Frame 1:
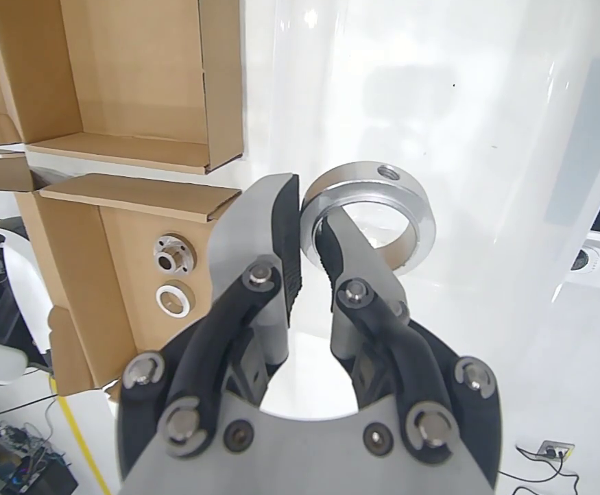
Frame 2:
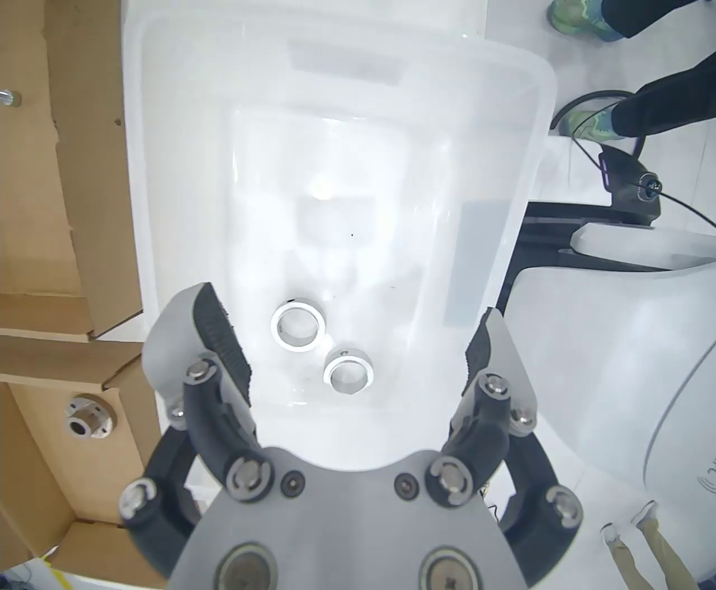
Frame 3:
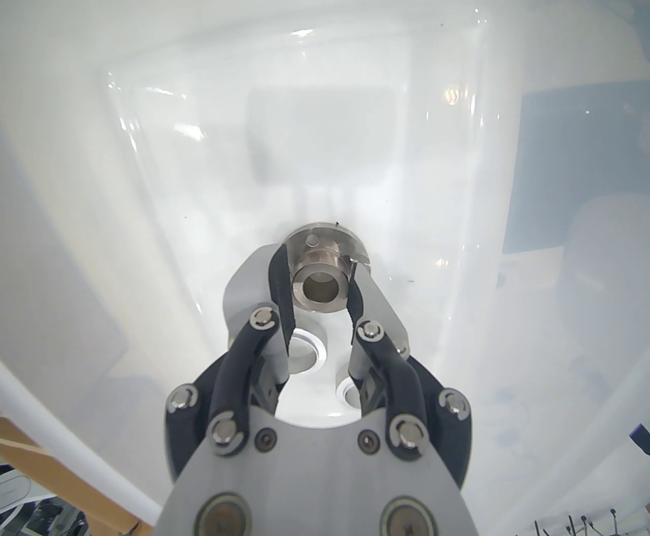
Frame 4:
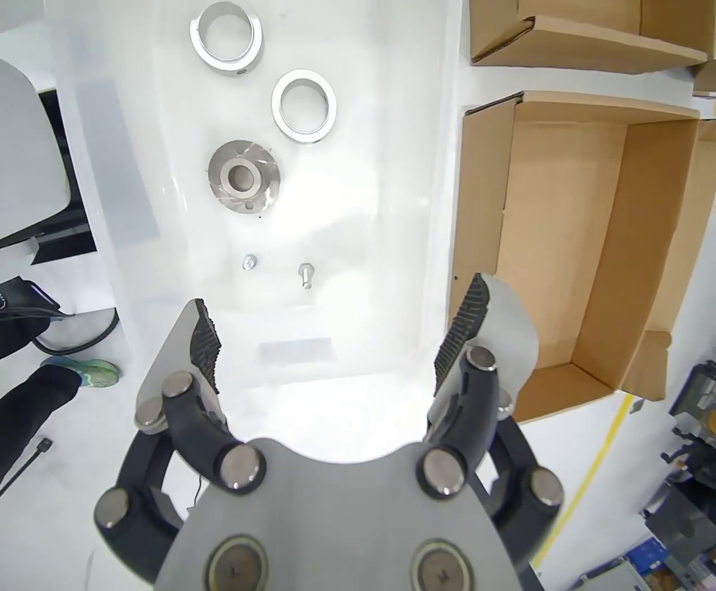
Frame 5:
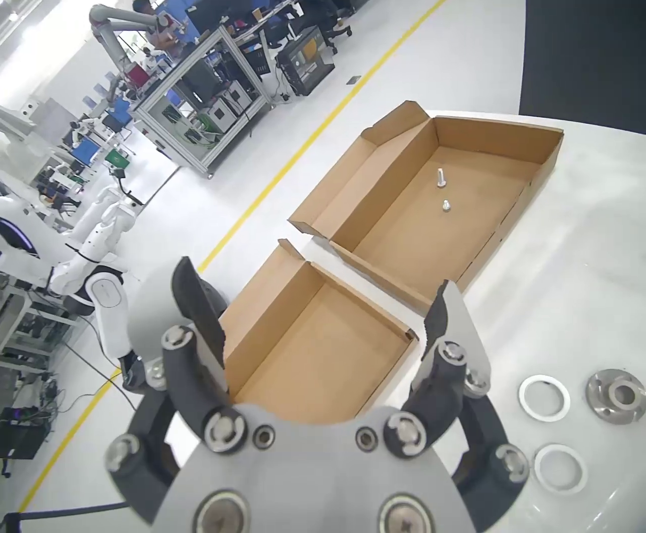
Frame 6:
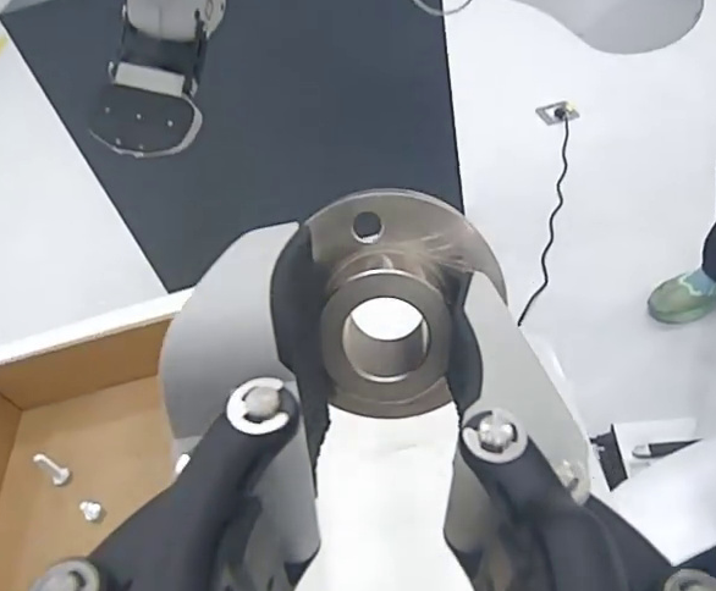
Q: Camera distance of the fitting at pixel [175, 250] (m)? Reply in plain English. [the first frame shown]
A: That's 0.391 meters.
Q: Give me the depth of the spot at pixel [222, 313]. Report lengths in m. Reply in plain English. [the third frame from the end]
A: That's 0.265 meters.
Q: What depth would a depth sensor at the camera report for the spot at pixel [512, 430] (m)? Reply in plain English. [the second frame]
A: 0.076 meters from the camera.
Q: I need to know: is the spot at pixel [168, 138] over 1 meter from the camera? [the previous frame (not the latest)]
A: Yes.
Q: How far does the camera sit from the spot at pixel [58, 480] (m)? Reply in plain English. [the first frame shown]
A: 2.959 meters from the camera.
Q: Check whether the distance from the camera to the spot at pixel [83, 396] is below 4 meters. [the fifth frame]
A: Yes.
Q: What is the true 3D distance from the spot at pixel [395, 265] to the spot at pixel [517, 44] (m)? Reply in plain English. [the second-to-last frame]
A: Around 2.240 meters, point to point.
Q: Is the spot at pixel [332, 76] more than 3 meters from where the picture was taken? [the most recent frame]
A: No.
